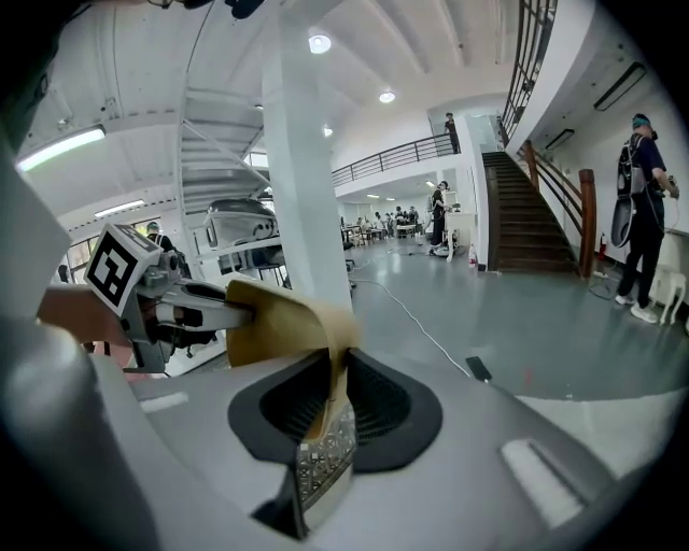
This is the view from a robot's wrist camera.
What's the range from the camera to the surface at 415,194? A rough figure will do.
It's about 6166 mm away.
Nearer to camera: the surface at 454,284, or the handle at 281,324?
The handle at 281,324 is nearer.
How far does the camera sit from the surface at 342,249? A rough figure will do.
863 mm.
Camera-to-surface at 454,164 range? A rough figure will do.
Close to 3711 mm.
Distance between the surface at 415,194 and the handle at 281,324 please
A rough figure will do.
My estimate is 7545 mm.
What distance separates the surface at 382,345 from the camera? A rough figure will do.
Looks like 921 mm.
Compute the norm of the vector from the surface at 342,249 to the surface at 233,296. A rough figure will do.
Just about 713 mm.
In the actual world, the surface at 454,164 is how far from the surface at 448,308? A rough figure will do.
Around 4969 mm.
